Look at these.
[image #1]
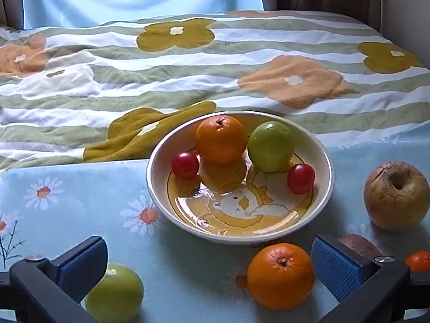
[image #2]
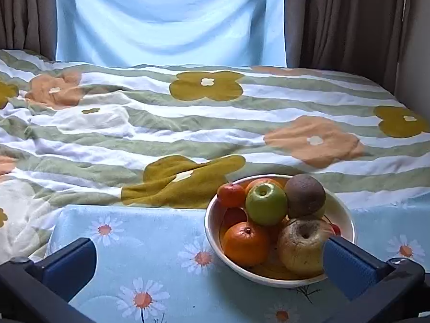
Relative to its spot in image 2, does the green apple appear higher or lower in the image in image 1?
higher
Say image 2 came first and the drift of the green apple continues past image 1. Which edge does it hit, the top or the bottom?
the top
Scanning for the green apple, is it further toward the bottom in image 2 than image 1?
yes
